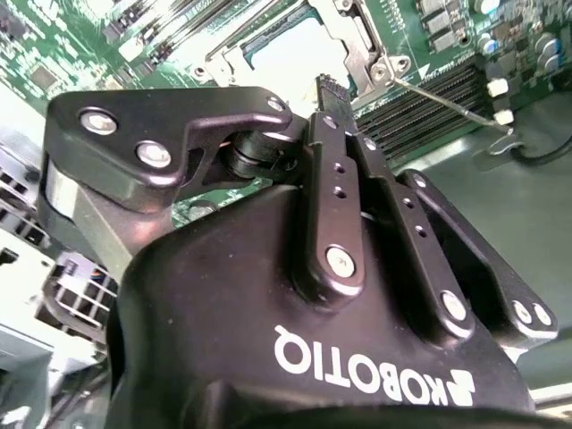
> Could you estimate how far point x=508, y=190 is from the camera, in millimetres?
186
> Is point x=113, y=334 or point x=400, y=147 the nearer one?
point x=113, y=334
> Which sits further from the lens, point x=492, y=227 or point x=394, y=216?
point x=492, y=227
> Estimate how far from the lens point x=475, y=194 is. Report lengths in millimetres.
197
> Please tell me the depth of point x=84, y=187 as seen from the camera. Report lengths in millimetres.
71
